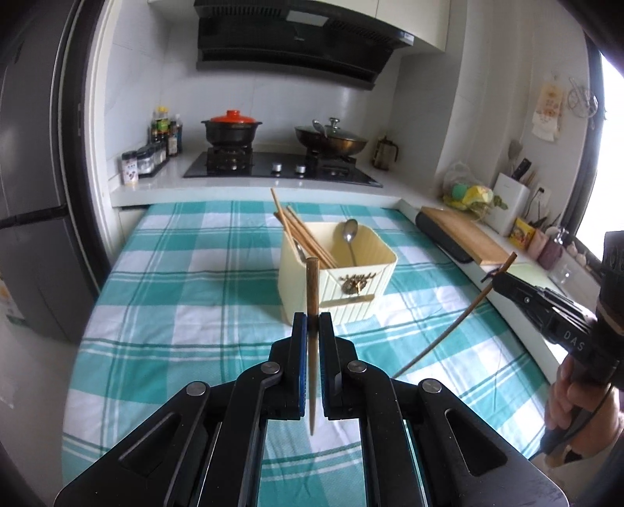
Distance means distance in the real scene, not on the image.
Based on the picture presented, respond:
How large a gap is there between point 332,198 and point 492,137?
32.15 inches

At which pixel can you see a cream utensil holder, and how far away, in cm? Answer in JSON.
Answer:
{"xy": [353, 278], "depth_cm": 32.9}

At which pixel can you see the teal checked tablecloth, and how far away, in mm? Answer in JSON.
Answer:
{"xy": [175, 312], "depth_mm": 350}

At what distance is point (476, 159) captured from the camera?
0.85 meters

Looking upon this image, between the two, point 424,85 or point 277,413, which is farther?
point 424,85

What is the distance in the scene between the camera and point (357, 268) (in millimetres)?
324

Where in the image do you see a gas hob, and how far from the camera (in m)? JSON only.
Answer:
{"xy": [280, 168], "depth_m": 0.824}

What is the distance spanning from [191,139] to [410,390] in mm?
1311

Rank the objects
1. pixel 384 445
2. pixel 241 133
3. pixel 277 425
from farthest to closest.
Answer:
pixel 241 133, pixel 277 425, pixel 384 445

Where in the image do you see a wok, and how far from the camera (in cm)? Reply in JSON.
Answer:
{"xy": [332, 140], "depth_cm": 83.9}

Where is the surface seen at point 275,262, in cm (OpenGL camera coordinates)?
(-7.3, -0.9, -50.6)

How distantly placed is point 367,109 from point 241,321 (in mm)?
1302

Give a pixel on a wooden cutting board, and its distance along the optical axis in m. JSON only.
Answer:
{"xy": [463, 233], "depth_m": 0.637}

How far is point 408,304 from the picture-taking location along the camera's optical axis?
18.15 inches

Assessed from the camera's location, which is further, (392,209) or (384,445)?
(392,209)

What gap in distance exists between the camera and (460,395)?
0.29 metres

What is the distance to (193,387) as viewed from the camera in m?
0.07

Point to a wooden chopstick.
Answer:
[312,338]

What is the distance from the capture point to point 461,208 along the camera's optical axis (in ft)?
2.83

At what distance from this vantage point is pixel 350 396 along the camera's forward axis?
0.07 metres

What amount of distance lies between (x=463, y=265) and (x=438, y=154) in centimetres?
59.2

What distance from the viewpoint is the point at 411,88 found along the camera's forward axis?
96.6 centimetres

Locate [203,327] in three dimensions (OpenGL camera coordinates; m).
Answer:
(-0.168, -0.108, -0.343)
